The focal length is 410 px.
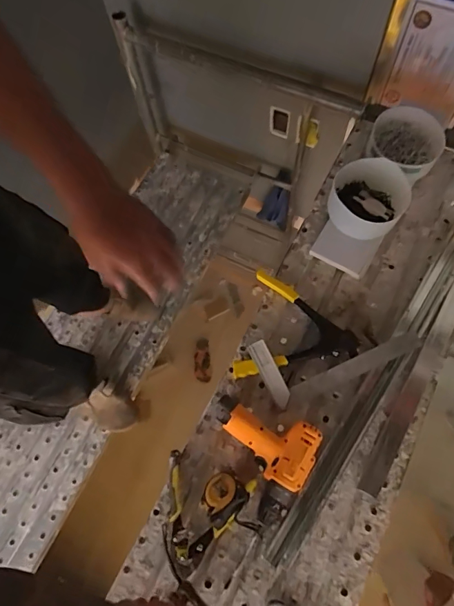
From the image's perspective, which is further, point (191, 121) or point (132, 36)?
point (191, 121)

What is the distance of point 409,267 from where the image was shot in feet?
2.830

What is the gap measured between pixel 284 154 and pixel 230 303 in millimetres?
1395

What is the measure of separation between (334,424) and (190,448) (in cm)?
27.7

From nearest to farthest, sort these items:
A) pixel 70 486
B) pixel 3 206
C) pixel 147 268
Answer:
pixel 147 268 → pixel 3 206 → pixel 70 486

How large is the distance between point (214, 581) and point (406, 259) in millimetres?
720

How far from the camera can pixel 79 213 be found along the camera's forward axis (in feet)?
1.524

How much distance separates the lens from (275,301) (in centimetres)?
87.3

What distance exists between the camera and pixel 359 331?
0.816 metres

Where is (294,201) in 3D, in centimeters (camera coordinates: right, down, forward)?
(24.8, -37.3, 149.5)

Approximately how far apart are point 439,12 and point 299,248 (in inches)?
24.92

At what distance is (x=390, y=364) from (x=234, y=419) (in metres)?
0.313

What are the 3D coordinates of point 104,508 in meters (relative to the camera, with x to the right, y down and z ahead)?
(-0.658, 1.104, 2.180)

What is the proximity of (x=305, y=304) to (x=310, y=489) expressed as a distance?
34.9 cm

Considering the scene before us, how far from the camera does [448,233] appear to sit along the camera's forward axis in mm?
893

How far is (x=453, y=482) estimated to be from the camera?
2.250 m

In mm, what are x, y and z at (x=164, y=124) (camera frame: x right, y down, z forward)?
(-249, -712, 1619)

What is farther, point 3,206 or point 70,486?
point 70,486

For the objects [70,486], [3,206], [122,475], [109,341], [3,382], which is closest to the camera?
[3,382]

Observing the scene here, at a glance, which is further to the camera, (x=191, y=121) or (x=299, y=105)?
(x=191, y=121)

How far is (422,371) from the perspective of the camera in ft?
5.818

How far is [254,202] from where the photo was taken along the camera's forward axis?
1832 mm

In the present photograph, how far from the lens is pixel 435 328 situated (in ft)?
5.545
